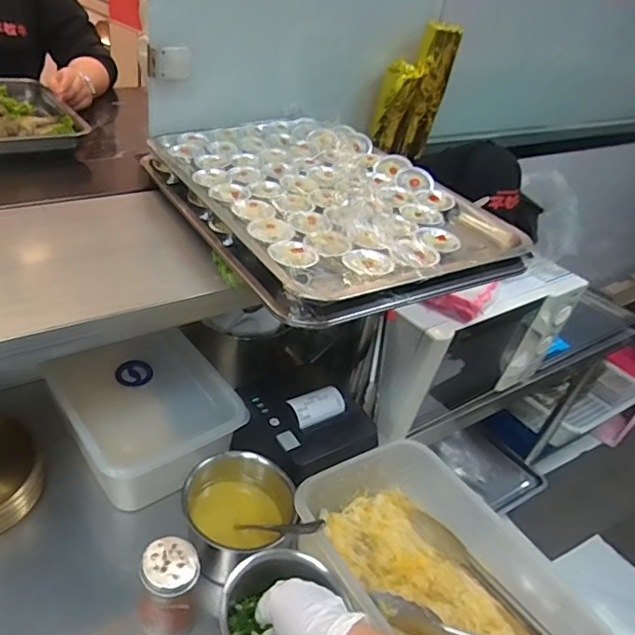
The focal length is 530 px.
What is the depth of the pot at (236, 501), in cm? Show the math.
Endpoints: (222, 452), (222, 585)
Physical size ≈ 16.5 cm
Apparent size = 585 − 452 = 133 px
Distance = focal length × physical size / apparent size = 530 × 16.5 / 133 = 65.8 cm
